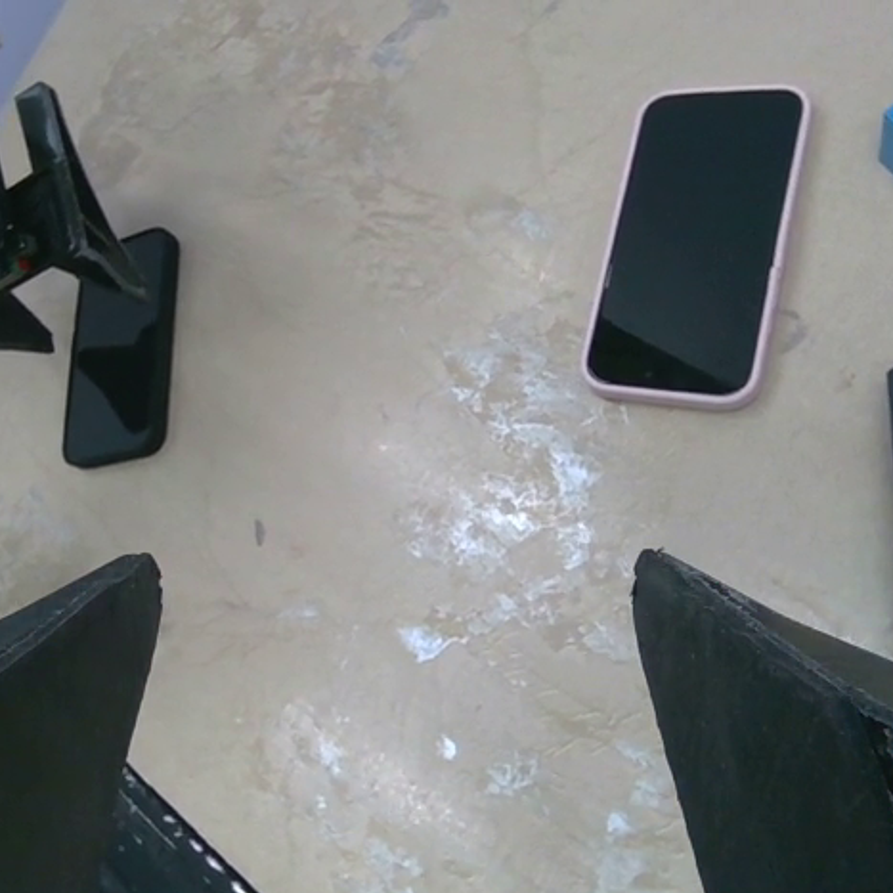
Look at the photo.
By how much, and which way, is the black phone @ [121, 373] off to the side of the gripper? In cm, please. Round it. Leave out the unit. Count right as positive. -16
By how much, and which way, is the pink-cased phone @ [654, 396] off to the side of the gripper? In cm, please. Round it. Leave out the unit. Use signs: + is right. +11
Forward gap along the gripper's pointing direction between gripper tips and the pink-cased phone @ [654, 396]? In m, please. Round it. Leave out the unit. 0.18
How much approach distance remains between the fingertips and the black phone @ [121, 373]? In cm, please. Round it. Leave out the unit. 30
